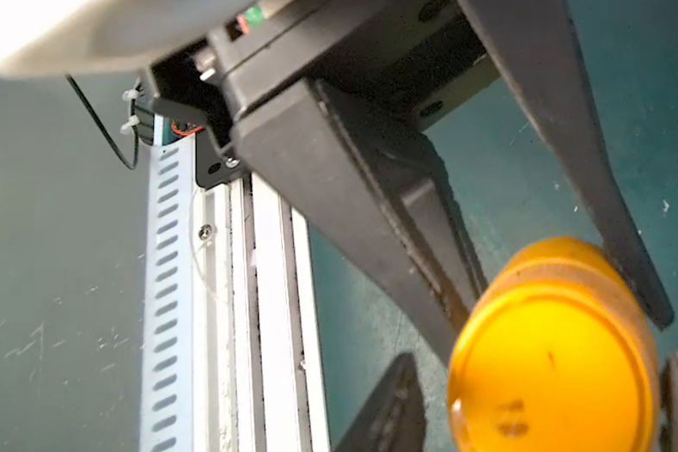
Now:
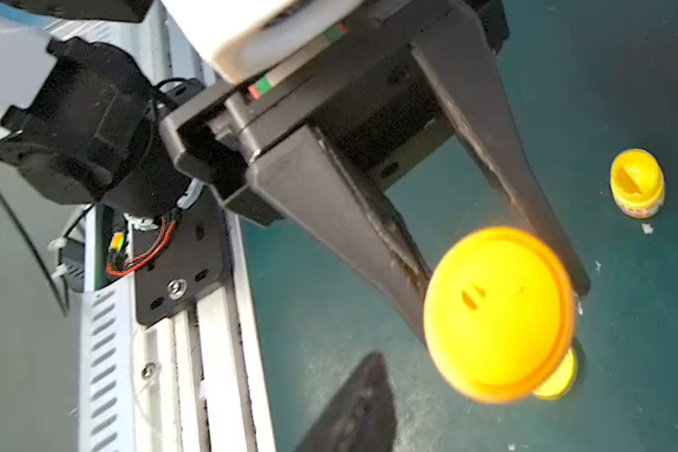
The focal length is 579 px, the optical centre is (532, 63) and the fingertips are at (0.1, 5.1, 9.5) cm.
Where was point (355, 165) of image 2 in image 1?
[382, 116]
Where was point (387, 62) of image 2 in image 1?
out of view
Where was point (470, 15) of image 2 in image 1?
out of view
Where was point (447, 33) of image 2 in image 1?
out of view
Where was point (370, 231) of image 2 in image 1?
[385, 227]
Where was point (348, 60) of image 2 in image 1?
out of view
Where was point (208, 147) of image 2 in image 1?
[194, 87]
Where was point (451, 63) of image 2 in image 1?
[501, 2]
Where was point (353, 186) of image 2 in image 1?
[363, 166]
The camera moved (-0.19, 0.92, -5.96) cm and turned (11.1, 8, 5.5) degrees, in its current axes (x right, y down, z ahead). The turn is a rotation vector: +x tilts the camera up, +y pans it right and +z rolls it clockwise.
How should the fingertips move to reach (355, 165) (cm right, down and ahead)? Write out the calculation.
Match in image 1: (382, 116)
Lens distortion: small
With the camera's turn undone = (382, 116) rotated by (-11.1, -8, -5.5) degrees = (296, 258)
Parallax in y = 258 - 165 = 93 px
Pixels from centre = 258 - 63 = 195 px
Depth = (focal length · move down - pixels from centre · move ahead) / parallax = (579 · 0.92 - 195 · (-5.96)) / 93 = (532.68 - (-1162.2)) / 93 = 1694.88 / 93 = 18.2 cm
Right of the camera ≈ -5.6 cm
Down from the camera ≈ 3.0 cm
Offset = (right, down, depth) - fingertips = (-5.6, 3.0, 18.2) - (0.1, 5.1, 9.5) = (-5.7, -2.1, 8.7) cm
Between the fingers? no
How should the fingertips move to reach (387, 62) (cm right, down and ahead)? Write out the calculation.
Match in image 1: out of view, so can't triangulate
Depth by eye ≈ 17.1 cm
Right of the camera = (x - centre x) · depth / focal length = (387 - 532) · 17.1 / 579 = -4.3 cm
Down from the camera = (y - centre y) · depth / focal length = (62 - 63) · 17.1 / 579 = 0.0 cm
Offset = (right, down, depth) - fingertips = (-4.3, 0.0, 17.1) - (0.1, 5.1, 9.5) = (-4.4, -5.1, 7.6) cm
Between the fingers? no
